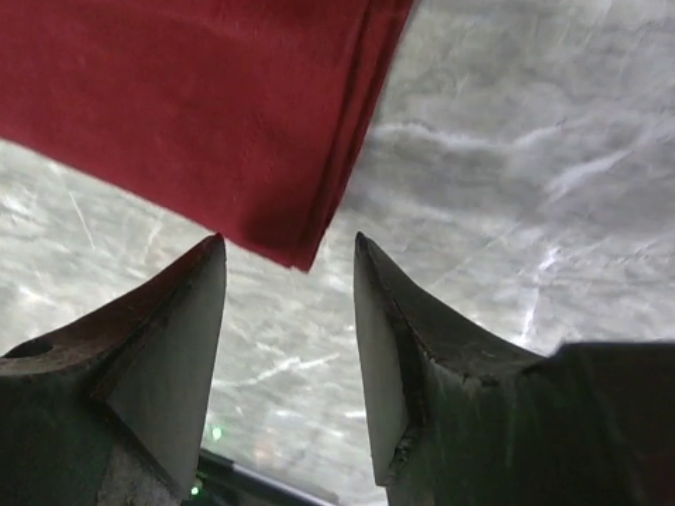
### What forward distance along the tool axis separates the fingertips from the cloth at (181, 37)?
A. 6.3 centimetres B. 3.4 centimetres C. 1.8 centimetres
B

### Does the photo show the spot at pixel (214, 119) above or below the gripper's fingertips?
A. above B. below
A

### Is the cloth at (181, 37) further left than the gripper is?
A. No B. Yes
B

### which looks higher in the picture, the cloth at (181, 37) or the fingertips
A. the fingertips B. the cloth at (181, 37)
B

